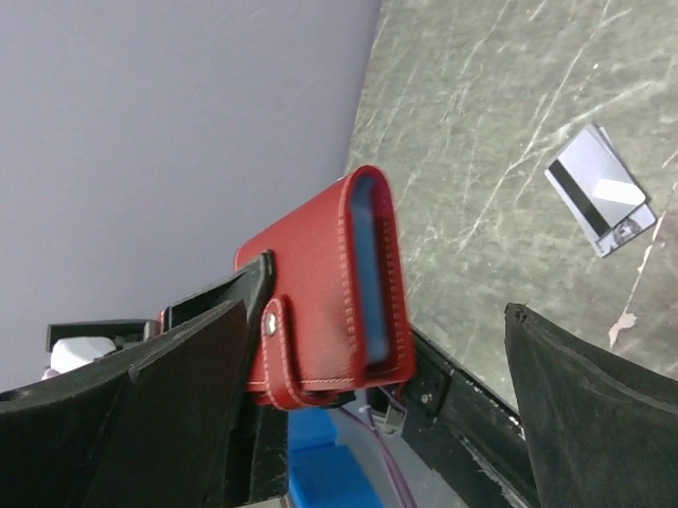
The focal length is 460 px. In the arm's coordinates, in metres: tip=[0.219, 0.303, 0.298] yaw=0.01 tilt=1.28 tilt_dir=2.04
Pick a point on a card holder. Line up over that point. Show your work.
Card holder: at (336, 346)
Where the gripper would land: (372, 309)
Offset right in the picture ≈ -0.010 m
Offset up in the picture ≈ -0.012 m
Picture right, in the arm's axes = (cos(yaw), sin(yaw)) = (cos(0.01), sin(0.01)) = (1.000, 0.010)
Picture up, in the arm's axes = (-sin(yaw), cos(yaw)) = (-0.010, 1.000)
Move = offset right * picture right + offset up * picture up = -0.010 * (1.000, 0.010) + (-0.012) * (-0.010, 1.000) = (-0.010, -0.012) m
Goal = tip + move = (0.219, 0.303) + (-0.010, -0.012) = (0.209, 0.291) m
Length of the move = sqrt((-0.010)^2 + (-0.012)^2) = 0.016 m
Lined up before moving (within 0.02 m)? 0.016 < 0.02, so yes
